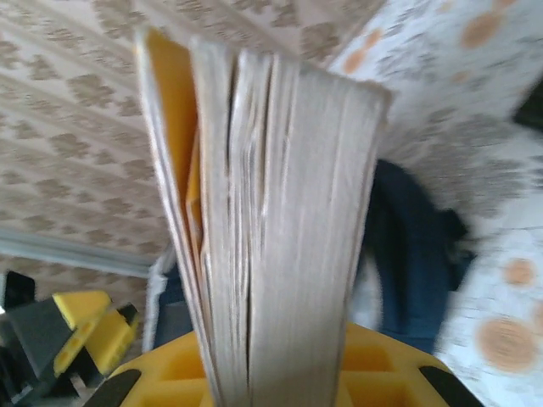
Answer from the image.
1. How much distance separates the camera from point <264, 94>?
About 50 millimeters
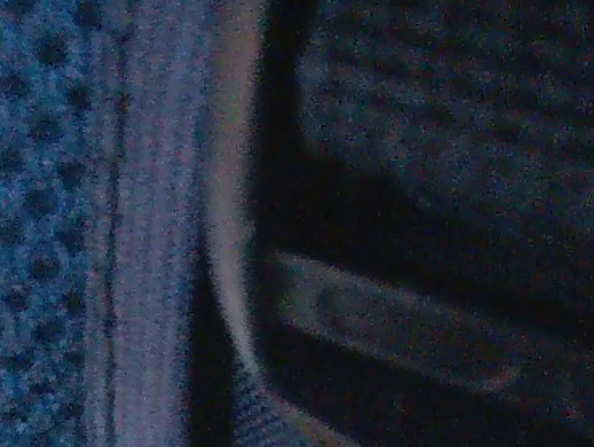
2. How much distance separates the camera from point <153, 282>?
About 50 millimeters
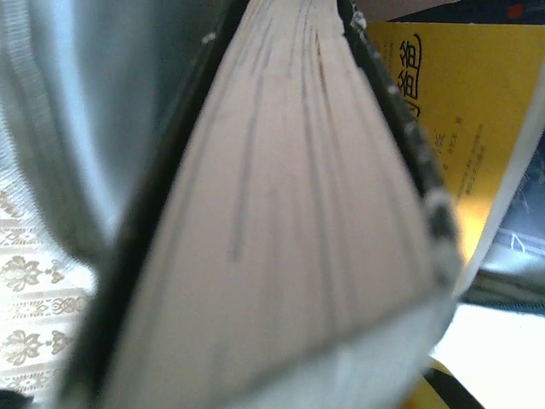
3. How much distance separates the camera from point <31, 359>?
About 582 millimeters
